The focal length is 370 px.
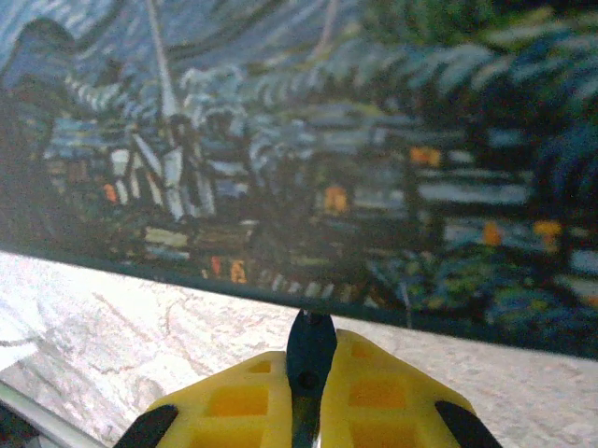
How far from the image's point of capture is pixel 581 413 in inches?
4.15

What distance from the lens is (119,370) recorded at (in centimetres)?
21.9

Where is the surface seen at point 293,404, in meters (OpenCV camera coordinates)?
(-0.001, 0.036, 0.071)

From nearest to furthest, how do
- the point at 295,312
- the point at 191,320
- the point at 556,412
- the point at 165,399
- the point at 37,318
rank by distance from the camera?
the point at 165,399, the point at 556,412, the point at 295,312, the point at 191,320, the point at 37,318

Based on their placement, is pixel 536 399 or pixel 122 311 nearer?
pixel 536 399

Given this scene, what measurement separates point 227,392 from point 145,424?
16 millimetres

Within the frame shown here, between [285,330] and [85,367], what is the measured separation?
17.0 centimetres

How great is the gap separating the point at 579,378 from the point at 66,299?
253 millimetres

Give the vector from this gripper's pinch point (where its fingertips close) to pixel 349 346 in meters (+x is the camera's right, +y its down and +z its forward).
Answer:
(0.011, -0.006, -0.007)

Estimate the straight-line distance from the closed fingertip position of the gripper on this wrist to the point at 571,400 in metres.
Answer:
0.081

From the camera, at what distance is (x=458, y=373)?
0.119 m

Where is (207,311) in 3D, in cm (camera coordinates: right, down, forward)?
(-4.2, 4.0, 16.6)

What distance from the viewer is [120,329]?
20.5cm

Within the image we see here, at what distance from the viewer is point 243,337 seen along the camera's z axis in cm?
16.1

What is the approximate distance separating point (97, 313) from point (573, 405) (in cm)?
22.4

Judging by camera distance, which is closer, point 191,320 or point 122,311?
point 191,320

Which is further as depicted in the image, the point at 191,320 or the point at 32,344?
the point at 32,344

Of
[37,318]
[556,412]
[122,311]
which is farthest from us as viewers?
[37,318]

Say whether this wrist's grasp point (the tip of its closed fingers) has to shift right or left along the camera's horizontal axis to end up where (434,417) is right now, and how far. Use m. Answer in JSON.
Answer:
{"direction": "right", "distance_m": 0.021}

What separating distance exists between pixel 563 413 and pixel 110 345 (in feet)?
0.721

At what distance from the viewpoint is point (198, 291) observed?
166 mm

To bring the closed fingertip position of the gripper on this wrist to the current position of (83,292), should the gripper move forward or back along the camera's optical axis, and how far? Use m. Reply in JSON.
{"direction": "forward", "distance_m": 0.117}

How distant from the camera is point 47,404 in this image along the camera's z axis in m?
0.288

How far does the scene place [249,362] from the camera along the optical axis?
0.263ft

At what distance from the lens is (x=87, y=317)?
8.57 inches

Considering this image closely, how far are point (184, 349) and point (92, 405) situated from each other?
0.412 feet

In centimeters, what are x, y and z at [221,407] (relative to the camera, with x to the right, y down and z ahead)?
(-1.5, 3.5, 6.9)
